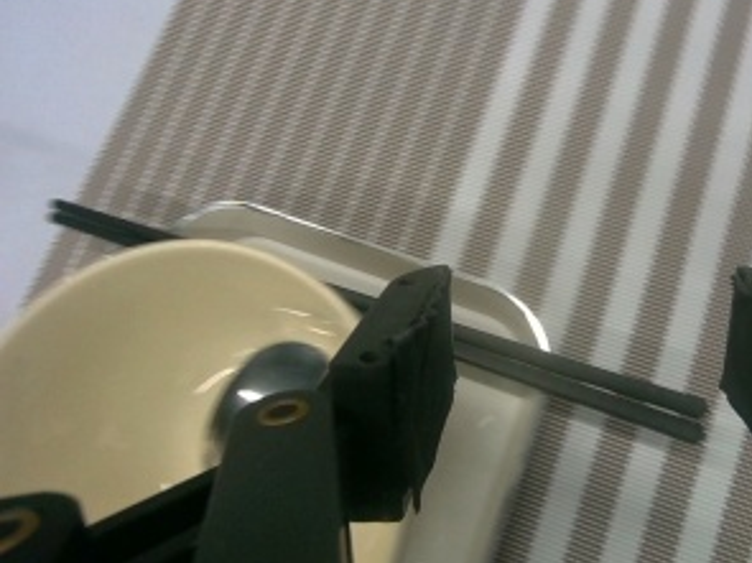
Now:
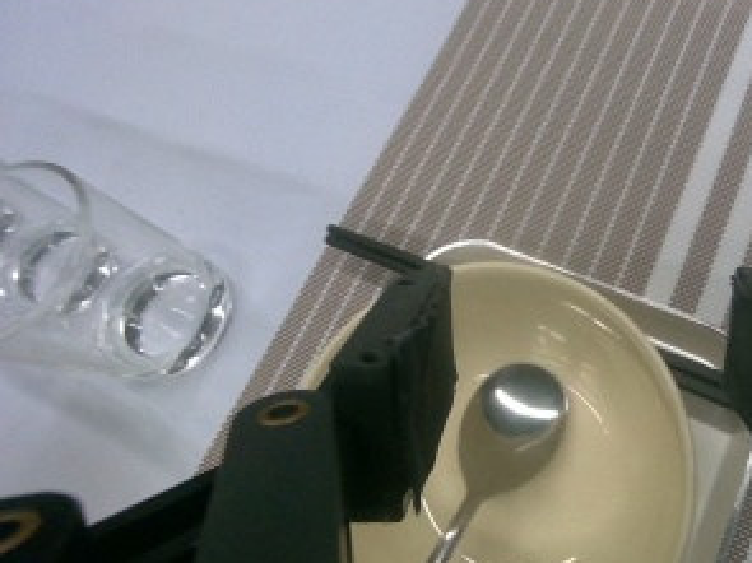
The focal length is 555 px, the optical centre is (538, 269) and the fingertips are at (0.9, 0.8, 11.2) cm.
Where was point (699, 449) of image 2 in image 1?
[479, 415]
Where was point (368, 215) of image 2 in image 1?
[114, 182]
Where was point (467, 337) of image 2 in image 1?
[228, 317]
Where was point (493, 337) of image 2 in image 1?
[256, 316]
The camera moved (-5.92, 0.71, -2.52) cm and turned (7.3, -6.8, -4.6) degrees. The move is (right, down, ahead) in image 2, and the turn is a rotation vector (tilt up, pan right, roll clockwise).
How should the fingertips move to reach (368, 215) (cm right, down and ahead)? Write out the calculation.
Match in image 1: (114, 182)
Lens distortion: small
With the camera's turn undone = (114, 182) rotated by (-7.3, 6.8, 4.6) degrees = (220, 229)
Parallax in x = 220 - 368 = -148 px
Pixels from centre = 220 - 538 = -318 px
Depth = (focal length × move right - pixels from centre × move ahead) / parallax = (555 × (-5.92) - (-318) × (-2.52)) / (-148) = (-3285.6 - 801.36) / (-148) = -4086.96 / (-148) = 27.6 cm
Right of the camera = (x - centre x) × depth / focal length = (368 - 538) × 27.6 / 555 = -8.5 cm
Down from the camera = (y - centre y) × depth / focal length = (215 - 269) × 27.6 / 555 = -2.7 cm
From the fingertips = (right, down, depth) - fingertips = (-8.5, -2.7, 27.6) - (0.9, 0.8, 11.2) = (-9.4, -3.5, 16.4) cm
Between the fingers? no
